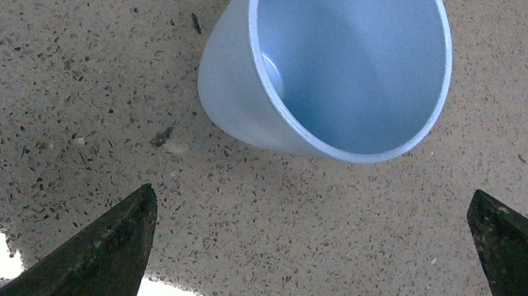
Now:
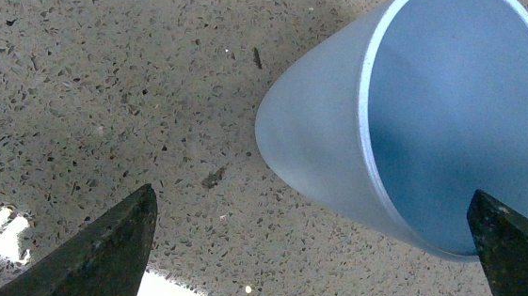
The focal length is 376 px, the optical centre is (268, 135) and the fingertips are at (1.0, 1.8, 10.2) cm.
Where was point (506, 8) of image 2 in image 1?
out of view
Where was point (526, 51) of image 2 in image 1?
out of view
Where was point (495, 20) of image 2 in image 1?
out of view
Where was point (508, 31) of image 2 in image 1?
out of view
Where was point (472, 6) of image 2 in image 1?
out of view
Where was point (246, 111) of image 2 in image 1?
[188, 73]
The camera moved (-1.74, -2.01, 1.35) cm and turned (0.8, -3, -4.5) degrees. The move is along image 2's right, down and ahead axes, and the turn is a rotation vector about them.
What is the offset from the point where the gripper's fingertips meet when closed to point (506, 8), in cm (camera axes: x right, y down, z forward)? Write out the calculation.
In image 1: out of view, so can't triangulate
Estimated depth ≈ 10.8 cm
Right of the camera ≈ 7.0 cm
Down from the camera ≈ -3.7 cm
From the fingertips = (right, down, depth) − fingertips = (7.0, -3.7, 10.8) − (1.0, 1.8, 10.2) = (6.0, -5.5, 0.6) cm
Between the fingers? no
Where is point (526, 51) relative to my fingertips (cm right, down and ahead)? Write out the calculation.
In image 1: out of view, so can't triangulate
Estimated depth ≈ 11.4 cm
Right of the camera ≈ 8.0 cm
Down from the camera ≈ -2.6 cm
From the fingertips = (right, down, depth) − fingertips = (8.0, -2.6, 11.4) − (1.0, 1.8, 10.2) = (7.0, -4.4, 1.2) cm
Between the fingers? no
